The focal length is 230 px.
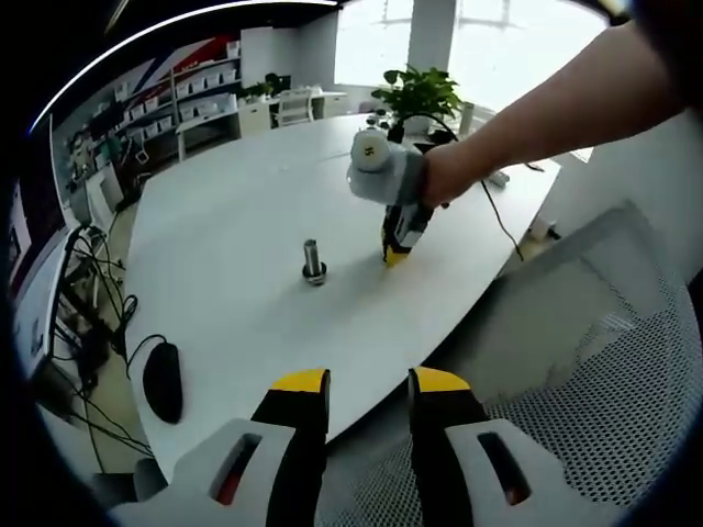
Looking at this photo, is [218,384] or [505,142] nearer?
[505,142]

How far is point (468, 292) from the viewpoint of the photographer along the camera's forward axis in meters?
0.336

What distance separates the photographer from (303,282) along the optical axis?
33.0 cm

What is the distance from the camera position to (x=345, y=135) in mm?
870

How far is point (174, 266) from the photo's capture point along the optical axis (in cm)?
33.3

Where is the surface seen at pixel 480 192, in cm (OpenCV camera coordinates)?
(32.8, -21.2, 58.2)

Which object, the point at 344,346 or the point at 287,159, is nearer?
the point at 344,346

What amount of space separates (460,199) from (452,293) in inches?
12.36

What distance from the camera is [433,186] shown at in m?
0.237

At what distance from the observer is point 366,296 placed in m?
0.321

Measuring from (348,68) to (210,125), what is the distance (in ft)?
8.900

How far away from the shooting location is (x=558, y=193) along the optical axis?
157.8 cm

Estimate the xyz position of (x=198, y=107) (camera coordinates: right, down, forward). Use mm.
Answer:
(-2834, -2714, 2451)

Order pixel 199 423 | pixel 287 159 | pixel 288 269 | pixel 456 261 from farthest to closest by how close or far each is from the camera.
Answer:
pixel 287 159
pixel 456 261
pixel 288 269
pixel 199 423

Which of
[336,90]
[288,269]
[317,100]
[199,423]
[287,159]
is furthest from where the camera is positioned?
[336,90]

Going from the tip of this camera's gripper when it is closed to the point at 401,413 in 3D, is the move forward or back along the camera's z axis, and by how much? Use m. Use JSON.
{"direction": "forward", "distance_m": 0.095}

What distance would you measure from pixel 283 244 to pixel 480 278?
34.0cm

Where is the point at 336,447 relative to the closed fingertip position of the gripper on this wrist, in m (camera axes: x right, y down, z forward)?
(-0.028, 0.139, 0.065)

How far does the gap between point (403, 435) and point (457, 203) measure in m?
0.497

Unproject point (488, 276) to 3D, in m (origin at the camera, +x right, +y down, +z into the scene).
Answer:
(0.210, 0.015, 0.361)

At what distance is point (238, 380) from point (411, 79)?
1.182m

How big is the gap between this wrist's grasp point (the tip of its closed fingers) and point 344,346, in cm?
15.3

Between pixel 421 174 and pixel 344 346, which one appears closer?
pixel 421 174

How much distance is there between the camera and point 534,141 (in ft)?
0.562

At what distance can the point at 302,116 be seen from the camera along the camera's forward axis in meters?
2.490

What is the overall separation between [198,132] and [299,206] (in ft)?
14.929

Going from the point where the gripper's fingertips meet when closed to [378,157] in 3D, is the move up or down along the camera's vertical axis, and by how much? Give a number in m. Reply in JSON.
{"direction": "up", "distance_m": 0.148}
